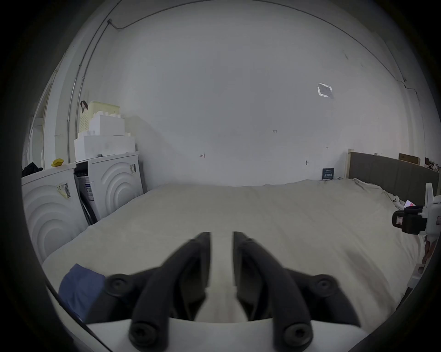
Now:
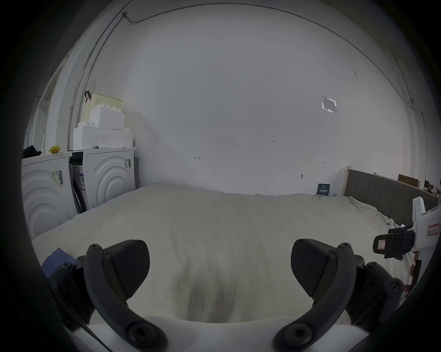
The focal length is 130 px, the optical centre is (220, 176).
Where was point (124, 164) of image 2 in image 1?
[130, 169]
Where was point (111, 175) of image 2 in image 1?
[118, 182]
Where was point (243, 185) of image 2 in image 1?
[251, 177]
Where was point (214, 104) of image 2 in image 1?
[213, 100]
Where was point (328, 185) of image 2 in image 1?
[332, 170]
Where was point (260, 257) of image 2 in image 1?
[283, 242]
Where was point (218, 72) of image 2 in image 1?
[214, 68]
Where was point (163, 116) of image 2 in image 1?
[163, 117]
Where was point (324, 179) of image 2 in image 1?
[327, 164]
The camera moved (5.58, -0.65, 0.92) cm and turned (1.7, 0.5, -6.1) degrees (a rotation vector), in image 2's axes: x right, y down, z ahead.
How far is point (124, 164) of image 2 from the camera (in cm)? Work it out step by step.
Same point in image 1: (130, 169)
Lens distortion: too large to triangulate
Depth by eye ≈ 89.7 cm
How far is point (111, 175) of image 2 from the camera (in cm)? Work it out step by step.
Same point in image 1: (118, 182)
Lens distortion: too large to triangulate
Depth by eye ≈ 75.3 cm
